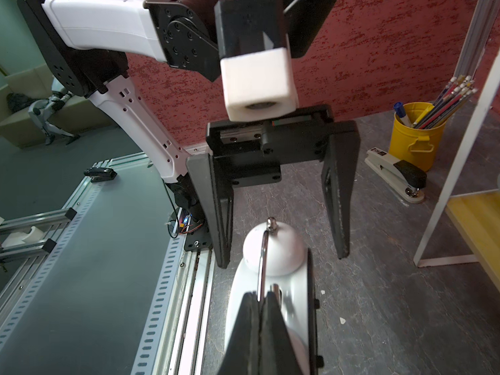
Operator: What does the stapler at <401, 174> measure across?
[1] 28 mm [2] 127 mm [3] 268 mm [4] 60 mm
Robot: 4
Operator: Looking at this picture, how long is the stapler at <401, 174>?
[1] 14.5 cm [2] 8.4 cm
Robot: 1
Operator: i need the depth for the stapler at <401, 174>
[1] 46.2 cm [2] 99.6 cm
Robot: 1
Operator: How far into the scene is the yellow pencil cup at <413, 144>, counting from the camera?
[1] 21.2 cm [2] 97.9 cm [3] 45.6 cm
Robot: 3
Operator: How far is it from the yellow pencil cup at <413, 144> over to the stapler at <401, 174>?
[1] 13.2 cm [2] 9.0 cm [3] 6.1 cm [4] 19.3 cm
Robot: 3
